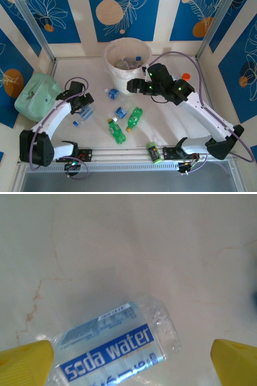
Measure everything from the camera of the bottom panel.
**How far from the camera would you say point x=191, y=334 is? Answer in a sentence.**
The range from the camera to point x=191, y=334 is 19.8 cm.

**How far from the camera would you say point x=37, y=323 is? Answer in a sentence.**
The range from the camera to point x=37, y=323 is 16.7 cm.

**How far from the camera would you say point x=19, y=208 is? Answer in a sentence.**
The range from the camera to point x=19, y=208 is 15.5 cm.

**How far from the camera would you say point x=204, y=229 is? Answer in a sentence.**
The range from the camera to point x=204, y=229 is 18.9 cm.

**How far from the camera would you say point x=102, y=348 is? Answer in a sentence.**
The range from the camera to point x=102, y=348 is 12.4 cm.

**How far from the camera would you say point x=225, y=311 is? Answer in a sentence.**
The range from the camera to point x=225, y=311 is 20.3 cm.

